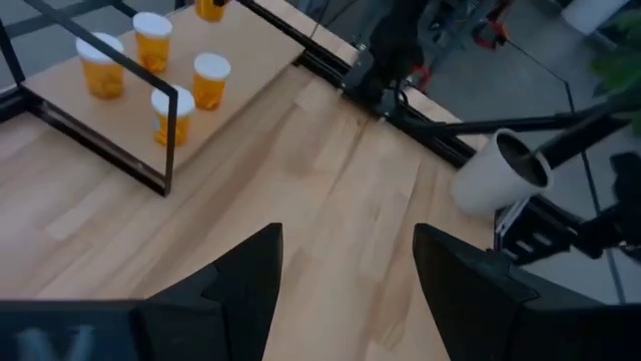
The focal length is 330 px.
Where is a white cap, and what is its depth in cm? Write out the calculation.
Position in the image: (212, 66)
Edge pixels: (194, 66), (229, 66)
Apparent span = 229 - 194 = 35 px
Real span ≈ 4.4 cm
Distance from the camera = focal length · real span / apparent span = 330 · 4.4 / 35 = 41.5 cm
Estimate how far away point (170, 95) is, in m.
0.28
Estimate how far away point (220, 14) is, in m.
0.45
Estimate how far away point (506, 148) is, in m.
0.61
